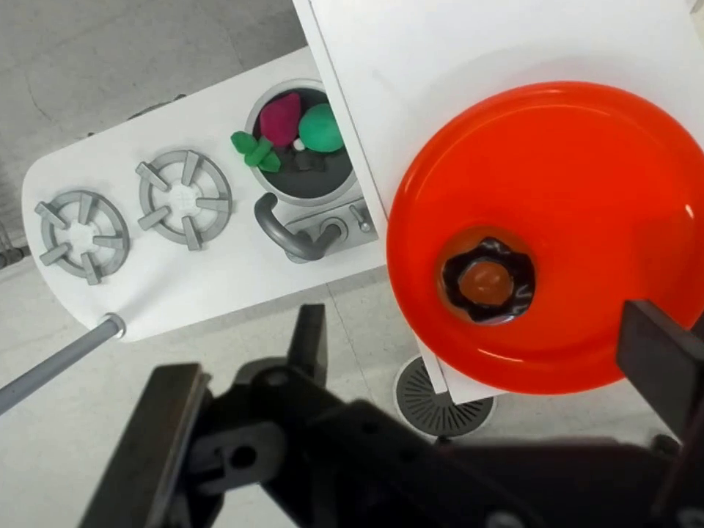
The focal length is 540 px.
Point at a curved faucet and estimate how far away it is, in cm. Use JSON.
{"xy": [305, 248], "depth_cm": 59.8}
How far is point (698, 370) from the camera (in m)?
0.124
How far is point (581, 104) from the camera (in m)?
0.295
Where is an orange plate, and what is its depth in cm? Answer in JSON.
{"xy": [562, 166], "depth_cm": 30.9}
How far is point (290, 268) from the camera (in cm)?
75.5
